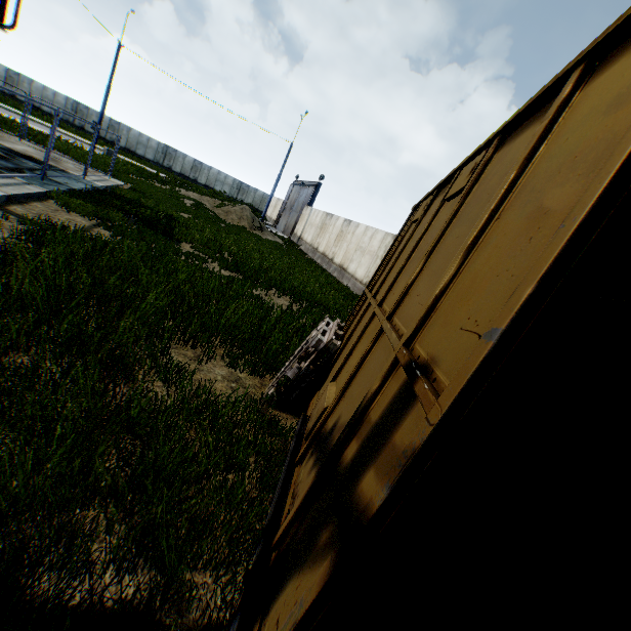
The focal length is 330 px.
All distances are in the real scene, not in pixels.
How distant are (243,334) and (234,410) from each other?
7.25 ft

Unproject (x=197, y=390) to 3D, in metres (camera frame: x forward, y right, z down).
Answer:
(4.13, -1.48, 0.95)

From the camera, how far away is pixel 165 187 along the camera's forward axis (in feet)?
69.5

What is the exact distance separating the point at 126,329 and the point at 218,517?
2.77 m

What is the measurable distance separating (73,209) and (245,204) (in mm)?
19385

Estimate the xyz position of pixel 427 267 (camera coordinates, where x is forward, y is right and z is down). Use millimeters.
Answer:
(2430, 836, -355)

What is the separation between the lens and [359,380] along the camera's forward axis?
2.54 m

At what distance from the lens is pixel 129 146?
45.2 metres

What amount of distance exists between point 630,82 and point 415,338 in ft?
4.06

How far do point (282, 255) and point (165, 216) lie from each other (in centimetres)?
682

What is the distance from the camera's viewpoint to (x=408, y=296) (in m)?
2.52

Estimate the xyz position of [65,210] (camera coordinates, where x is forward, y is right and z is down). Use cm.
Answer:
(913, -696, -292)

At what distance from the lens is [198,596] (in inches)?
82.7

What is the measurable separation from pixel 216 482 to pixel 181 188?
982 inches

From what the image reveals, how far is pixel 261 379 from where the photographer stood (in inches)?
211

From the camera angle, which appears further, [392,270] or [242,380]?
[242,380]

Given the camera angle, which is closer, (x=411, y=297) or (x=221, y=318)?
(x=411, y=297)

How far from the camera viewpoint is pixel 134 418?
3.16 meters

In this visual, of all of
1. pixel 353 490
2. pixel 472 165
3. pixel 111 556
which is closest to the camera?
pixel 353 490

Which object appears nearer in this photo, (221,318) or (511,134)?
(511,134)

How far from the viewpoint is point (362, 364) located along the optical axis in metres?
2.69

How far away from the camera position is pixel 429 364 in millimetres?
1406

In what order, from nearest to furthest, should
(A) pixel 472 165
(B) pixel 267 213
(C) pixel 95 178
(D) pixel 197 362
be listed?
(A) pixel 472 165, (D) pixel 197 362, (C) pixel 95 178, (B) pixel 267 213
